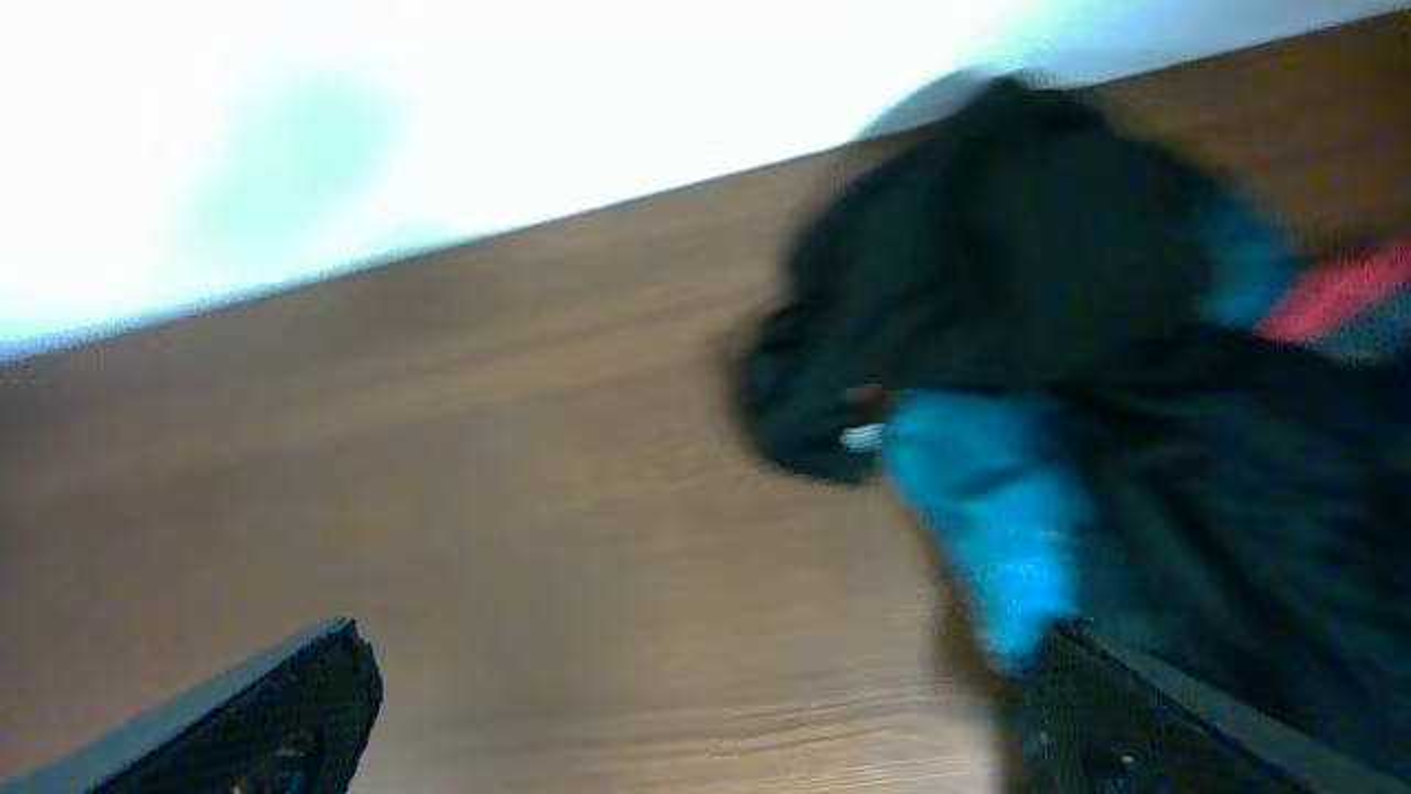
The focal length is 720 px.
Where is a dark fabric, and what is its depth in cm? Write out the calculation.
Location: (1002, 254)
Opposite edges: (737, 374), (1175, 161)
Size in the image = sqrt((1175 - 737)^2 + (374 - 161)^2) = 487 px
Real size: about 30.1 cm
Depth = focal length * real size / size in the image = 720 * 30.1 / 487 = 44.5 cm
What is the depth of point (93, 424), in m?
0.610
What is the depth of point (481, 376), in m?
0.559
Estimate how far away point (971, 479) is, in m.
0.422
